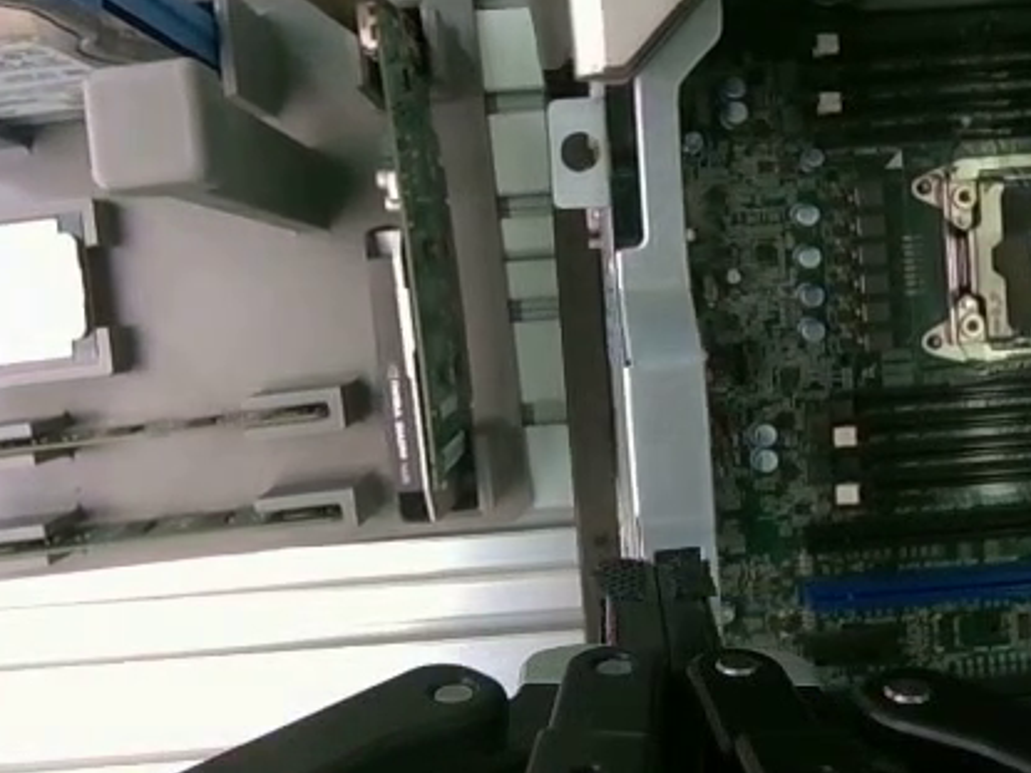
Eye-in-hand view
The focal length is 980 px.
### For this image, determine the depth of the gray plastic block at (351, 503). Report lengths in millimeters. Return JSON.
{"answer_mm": 343}

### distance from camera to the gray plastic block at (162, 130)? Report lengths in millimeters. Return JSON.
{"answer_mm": 226}

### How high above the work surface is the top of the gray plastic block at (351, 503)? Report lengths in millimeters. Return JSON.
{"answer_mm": 31}

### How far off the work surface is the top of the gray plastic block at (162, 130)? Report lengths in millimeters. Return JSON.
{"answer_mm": 147}

